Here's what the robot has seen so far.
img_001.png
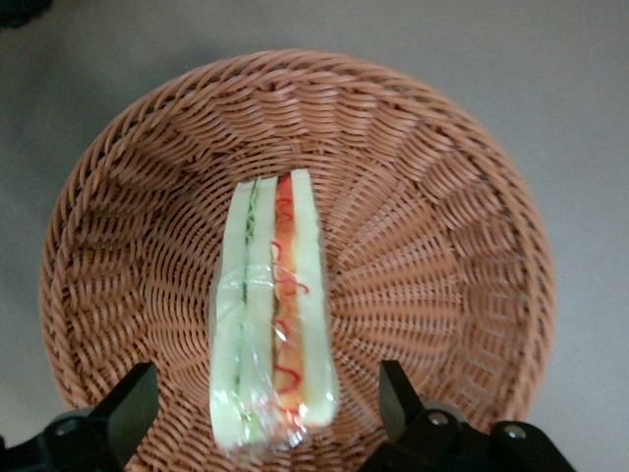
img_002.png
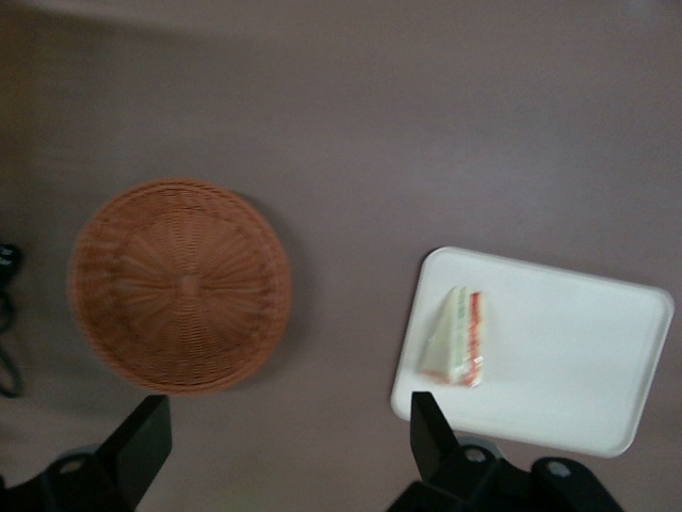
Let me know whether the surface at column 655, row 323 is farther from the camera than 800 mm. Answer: no
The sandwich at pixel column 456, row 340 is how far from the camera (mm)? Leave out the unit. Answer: 612
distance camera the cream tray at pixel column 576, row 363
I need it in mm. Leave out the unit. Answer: 618
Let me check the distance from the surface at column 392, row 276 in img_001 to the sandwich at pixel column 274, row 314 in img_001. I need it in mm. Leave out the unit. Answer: 108
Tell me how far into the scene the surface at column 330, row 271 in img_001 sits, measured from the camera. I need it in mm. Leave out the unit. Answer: 254
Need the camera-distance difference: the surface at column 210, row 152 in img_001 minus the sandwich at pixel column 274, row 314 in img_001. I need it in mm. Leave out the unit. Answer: 67
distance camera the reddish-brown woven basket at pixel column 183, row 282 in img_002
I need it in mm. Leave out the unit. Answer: 592
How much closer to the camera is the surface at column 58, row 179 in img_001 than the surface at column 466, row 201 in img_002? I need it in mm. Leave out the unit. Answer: 326
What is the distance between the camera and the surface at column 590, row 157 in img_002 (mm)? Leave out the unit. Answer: 584
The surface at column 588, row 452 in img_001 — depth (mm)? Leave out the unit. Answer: 280
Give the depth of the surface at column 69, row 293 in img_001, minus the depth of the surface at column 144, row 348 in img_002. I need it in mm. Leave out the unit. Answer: -371
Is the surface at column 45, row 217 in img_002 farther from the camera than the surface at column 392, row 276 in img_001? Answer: yes
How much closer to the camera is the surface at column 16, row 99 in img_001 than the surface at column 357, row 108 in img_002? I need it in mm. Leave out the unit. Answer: 319
